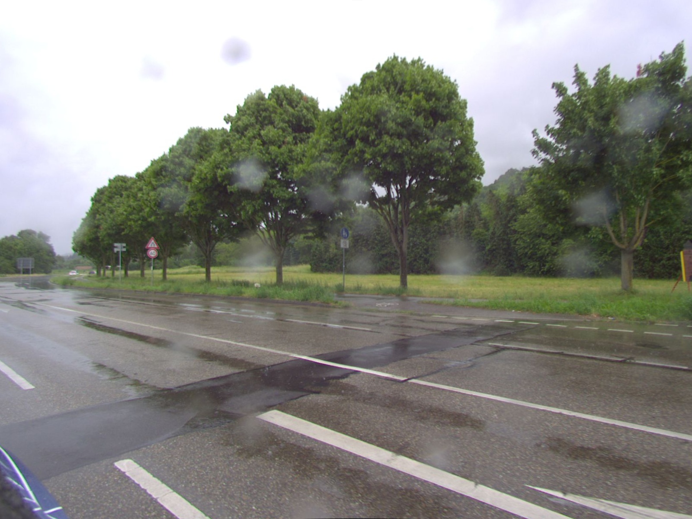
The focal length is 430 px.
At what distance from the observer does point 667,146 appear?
51.4ft

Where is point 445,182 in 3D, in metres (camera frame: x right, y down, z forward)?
(4.33, -3.24, 18.59)

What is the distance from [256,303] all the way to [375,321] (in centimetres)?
798

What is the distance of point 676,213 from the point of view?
16.0m

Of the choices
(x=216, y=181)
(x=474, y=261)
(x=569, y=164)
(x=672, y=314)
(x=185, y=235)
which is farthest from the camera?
(x=474, y=261)

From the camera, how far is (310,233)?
1066 inches

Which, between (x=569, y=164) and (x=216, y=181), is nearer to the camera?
(x=569, y=164)

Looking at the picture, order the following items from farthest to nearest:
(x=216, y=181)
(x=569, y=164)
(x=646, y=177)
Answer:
(x=216, y=181), (x=569, y=164), (x=646, y=177)

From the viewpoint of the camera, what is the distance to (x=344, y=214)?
95.7ft

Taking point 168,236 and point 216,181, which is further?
point 168,236

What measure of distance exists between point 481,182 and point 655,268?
27.4 meters

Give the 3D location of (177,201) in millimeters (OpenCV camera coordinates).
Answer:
(-11729, -3969, 30612)

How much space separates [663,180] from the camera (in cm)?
1568

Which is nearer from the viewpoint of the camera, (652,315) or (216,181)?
(652,315)

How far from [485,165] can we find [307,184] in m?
9.43

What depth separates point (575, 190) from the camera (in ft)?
54.6

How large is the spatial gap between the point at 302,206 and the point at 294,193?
4.18m

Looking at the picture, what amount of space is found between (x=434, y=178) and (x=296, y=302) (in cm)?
901

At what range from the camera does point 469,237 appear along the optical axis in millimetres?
52482

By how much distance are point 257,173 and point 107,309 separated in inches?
404

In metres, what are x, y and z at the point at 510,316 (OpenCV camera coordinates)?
(5.03, 1.71, 13.05)

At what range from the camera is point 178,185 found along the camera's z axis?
3173cm

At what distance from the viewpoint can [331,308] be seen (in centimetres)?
1600
